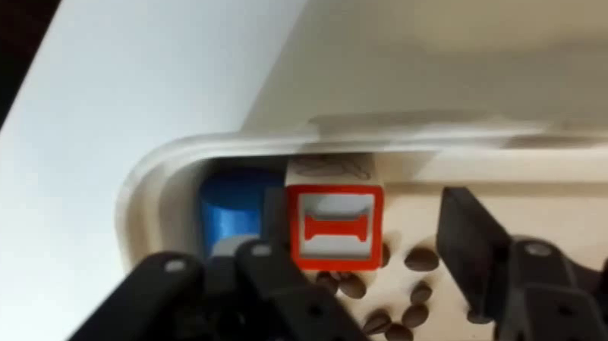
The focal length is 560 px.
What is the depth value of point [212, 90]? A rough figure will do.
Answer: 19 centimeters
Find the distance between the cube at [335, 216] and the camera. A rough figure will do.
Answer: 17 centimeters
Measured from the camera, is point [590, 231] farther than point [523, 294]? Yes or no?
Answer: yes
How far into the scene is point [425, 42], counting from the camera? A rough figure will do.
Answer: 18 centimeters
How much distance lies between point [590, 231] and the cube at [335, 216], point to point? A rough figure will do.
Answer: 10 centimeters
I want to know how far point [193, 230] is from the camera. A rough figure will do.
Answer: 18 centimeters
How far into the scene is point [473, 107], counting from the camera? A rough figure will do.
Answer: 19 centimeters
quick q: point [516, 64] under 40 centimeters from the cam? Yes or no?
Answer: yes
